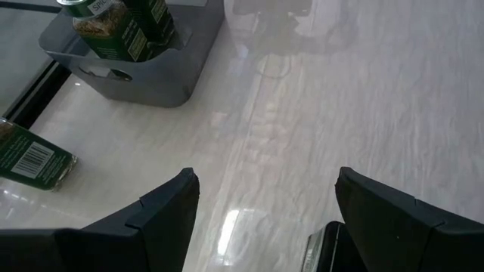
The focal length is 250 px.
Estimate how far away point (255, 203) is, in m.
0.225
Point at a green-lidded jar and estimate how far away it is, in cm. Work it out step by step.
Position in the image: (38, 163)
Opposite edges: (18, 181), (39, 137)
Span in pixels = sqrt((39 - 18)**2 + (181 - 137)**2) = 49 px
True span ~ 4.1 cm
Depth = focal length * true span / span in pixels = 250 * 4.1 / 49 = 20.9 cm
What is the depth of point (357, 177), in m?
0.092
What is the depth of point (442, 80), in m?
0.264
